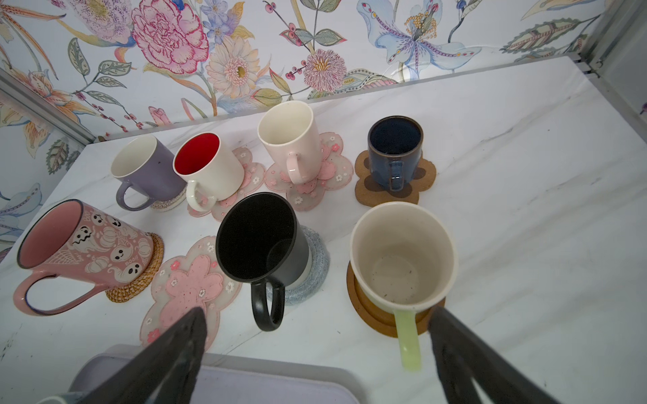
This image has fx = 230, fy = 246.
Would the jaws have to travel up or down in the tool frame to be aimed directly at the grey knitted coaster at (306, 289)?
Go down.
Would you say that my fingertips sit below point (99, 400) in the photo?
No.
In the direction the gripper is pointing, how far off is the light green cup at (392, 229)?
Approximately 12.7 cm.
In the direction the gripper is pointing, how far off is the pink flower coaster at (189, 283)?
Approximately 18.5 cm.
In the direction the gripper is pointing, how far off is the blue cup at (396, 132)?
Approximately 23.4 cm.
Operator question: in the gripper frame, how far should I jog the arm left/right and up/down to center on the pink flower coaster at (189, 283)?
Move 18.4 cm to the left and 18.2 cm down.
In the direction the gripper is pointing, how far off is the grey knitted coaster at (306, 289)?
Approximately 14.4 cm.
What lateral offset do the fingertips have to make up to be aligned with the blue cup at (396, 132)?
Something like 11.0 cm to the right.
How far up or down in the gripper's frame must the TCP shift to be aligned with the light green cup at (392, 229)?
The up/down move of the end effector in its own frame that lines it up with the light green cup at (392, 229) is 4.9 cm down.
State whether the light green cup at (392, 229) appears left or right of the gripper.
Right, as far as I can tell.
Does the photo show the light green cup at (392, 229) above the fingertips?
Yes.
